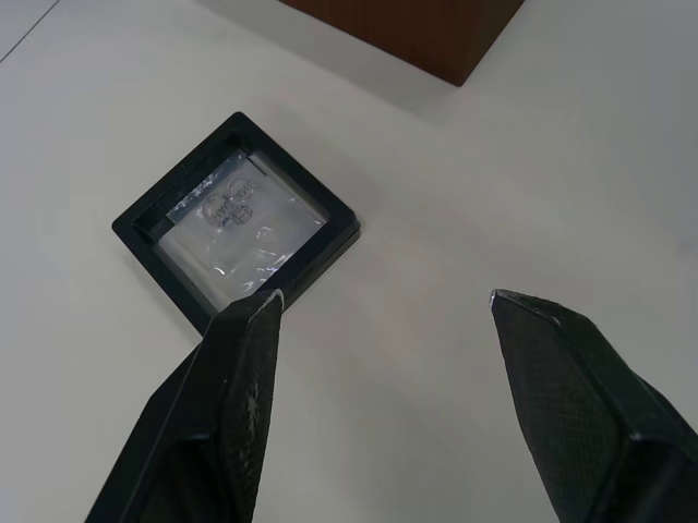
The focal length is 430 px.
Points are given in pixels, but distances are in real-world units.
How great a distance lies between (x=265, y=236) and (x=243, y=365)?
0.113 m

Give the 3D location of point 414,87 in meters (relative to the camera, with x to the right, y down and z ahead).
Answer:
(0.029, -0.078, 0.194)

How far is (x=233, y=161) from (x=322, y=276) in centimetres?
6.2

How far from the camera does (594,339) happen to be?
0.069 meters

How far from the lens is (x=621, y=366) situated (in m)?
0.063

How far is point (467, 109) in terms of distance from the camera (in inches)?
7.37

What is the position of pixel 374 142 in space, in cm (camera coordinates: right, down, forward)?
(1.1, -5.2, 19.0)

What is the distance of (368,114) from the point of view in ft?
0.637

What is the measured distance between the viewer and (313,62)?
0.207 metres

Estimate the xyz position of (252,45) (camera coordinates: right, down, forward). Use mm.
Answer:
(-49, -109, 216)

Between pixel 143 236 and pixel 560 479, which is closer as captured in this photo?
pixel 560 479

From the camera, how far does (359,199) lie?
0.602ft

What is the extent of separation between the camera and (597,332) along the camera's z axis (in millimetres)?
70

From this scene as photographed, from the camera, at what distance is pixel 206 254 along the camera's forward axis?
17.9cm

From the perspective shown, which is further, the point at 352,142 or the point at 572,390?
the point at 352,142

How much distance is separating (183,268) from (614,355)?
157mm

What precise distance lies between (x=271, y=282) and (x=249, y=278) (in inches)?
0.59

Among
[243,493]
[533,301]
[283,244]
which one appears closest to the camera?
[243,493]

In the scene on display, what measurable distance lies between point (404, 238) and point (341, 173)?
0.041 metres

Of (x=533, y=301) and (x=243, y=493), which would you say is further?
(x=533, y=301)

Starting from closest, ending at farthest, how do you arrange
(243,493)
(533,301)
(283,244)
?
1. (243,493)
2. (533,301)
3. (283,244)

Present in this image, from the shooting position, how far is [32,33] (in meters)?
0.244
